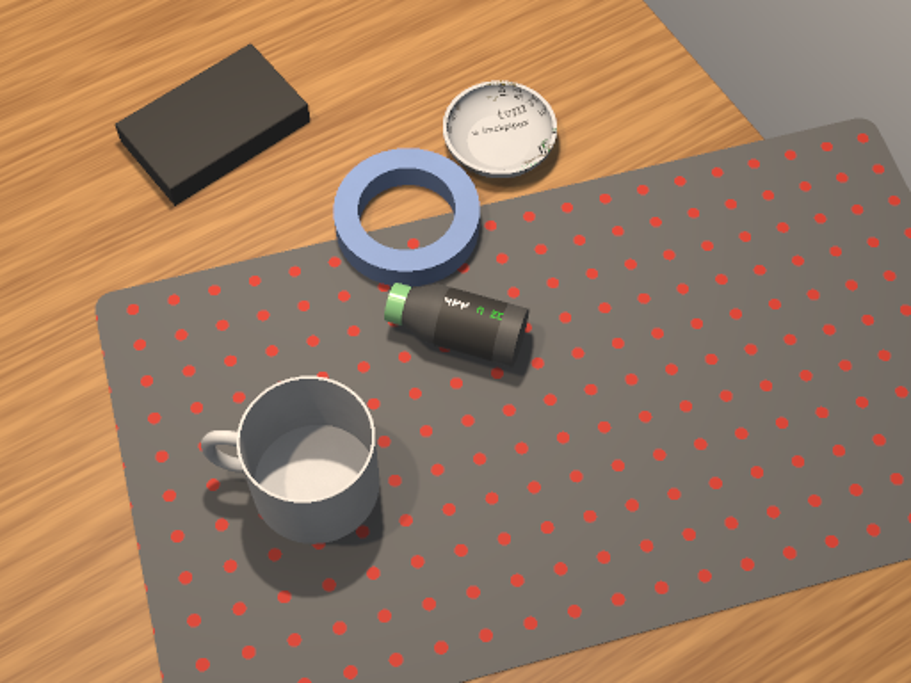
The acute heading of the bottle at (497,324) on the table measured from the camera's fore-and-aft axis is 72°.
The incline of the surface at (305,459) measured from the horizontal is 0°.
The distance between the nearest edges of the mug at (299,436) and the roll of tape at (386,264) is 5.0 inches.
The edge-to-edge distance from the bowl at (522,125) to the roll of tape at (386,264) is 0.2 inches.
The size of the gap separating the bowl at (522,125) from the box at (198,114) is 4.3 inches.
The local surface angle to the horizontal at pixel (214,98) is 0°.
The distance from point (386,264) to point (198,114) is 8.2 inches.
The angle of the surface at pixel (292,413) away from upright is 0°.
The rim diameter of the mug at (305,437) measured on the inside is 3.5 inches.
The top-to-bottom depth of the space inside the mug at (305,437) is 2.9 inches.
